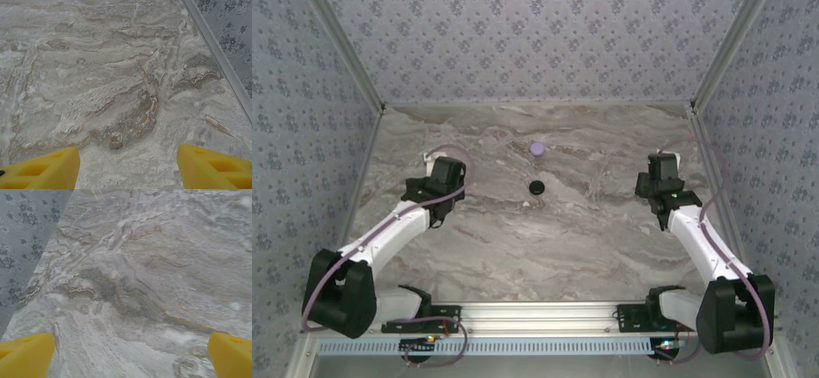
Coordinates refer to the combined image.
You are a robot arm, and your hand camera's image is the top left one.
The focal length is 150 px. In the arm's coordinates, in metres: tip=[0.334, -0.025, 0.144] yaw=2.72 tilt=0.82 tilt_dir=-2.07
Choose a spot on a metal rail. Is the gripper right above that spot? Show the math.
Metal rail: at (220, 59)
Spot straight below the gripper: (120, 154)
Gap right in the picture ≈ 0.188 m
Gap up in the picture ≈ 0.164 m
Picture right, in the arm's axes = (cos(yaw), sin(yaw)) = (cos(2.72), sin(2.72)) = (-0.912, 0.409)
Picture up, in the arm's axes = (-sin(yaw), cos(yaw)) = (-0.409, -0.912)
Move = gap right × picture right + gap up × picture up = 0.188 × (-0.912, 0.409) + 0.164 × (-0.409, -0.912) = (-0.239, -0.073) m
Goal = tip + move = (0.334, -0.025) + (-0.239, -0.073) = (0.095, -0.098) m
Distance to move = √((-0.239)² + (-0.073)²) = 0.250 m
Lined up (within 0.02 m)? 0.250 ≥ 0.02, so no
